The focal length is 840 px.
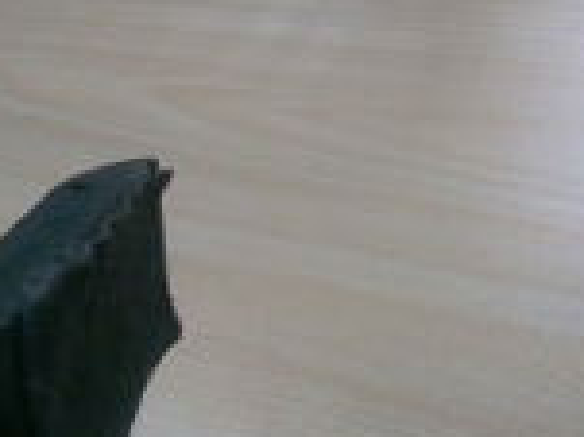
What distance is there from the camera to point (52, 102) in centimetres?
27.6

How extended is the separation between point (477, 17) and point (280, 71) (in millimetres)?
69

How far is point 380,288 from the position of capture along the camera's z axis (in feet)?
0.62

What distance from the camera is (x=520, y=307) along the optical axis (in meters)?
0.18

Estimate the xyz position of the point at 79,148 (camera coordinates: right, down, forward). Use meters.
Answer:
(-0.061, -0.021, 0.252)

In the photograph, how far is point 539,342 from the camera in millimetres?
171

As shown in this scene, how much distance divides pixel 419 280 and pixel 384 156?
0.05 metres

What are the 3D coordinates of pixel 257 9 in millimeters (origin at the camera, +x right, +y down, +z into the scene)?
(-12, -76, 302)

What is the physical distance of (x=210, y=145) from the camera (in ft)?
0.79

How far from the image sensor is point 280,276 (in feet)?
0.65

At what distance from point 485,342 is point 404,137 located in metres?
0.07

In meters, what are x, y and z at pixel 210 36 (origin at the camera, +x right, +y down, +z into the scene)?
(-0.027, -0.063, 0.292)

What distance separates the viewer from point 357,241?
7.97 inches

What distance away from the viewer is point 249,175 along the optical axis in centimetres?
22.9

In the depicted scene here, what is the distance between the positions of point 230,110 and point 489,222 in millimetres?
92

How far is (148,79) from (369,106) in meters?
0.08

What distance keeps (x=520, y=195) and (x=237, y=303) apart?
0.240ft

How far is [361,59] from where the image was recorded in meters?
0.26
